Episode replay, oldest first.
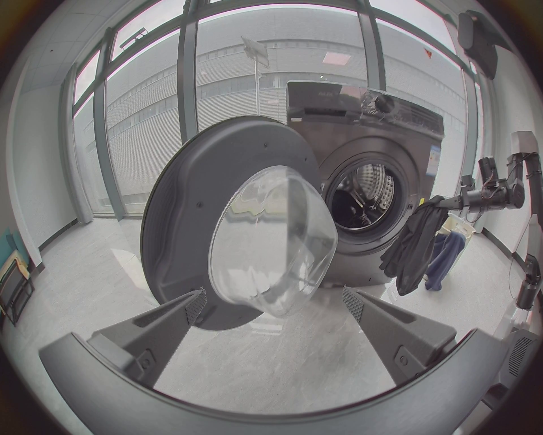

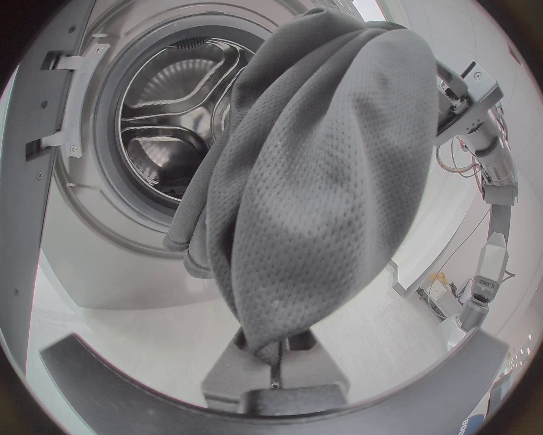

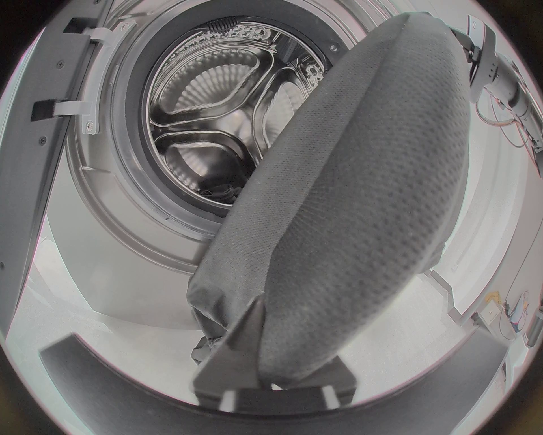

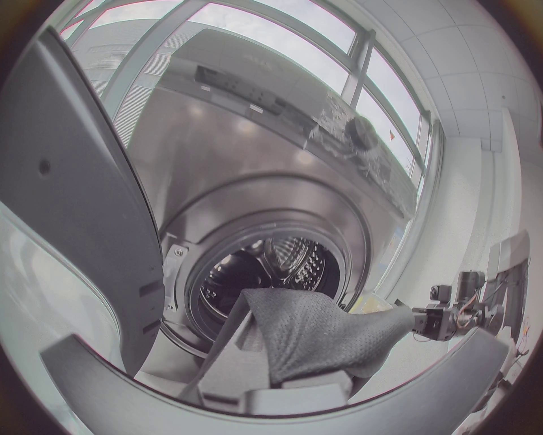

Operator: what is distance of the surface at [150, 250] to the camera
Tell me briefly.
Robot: Looks like 113mm.
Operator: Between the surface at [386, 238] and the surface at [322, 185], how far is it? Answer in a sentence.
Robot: It's about 233mm.
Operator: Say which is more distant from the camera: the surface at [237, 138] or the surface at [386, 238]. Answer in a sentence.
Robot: The surface at [386, 238] is more distant.
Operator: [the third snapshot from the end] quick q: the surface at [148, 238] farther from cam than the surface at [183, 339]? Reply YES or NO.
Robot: NO.
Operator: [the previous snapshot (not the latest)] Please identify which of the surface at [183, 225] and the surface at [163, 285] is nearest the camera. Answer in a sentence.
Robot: The surface at [183, 225] is closer.
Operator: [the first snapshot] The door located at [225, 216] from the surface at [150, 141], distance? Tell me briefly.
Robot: About 1541mm apart.
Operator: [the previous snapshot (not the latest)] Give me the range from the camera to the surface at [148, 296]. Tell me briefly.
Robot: 185mm, roughly.
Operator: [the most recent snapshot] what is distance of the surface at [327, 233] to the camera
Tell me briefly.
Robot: Maybe 238mm.
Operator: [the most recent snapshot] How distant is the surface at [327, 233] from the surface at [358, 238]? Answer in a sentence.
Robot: I'd say 85mm.
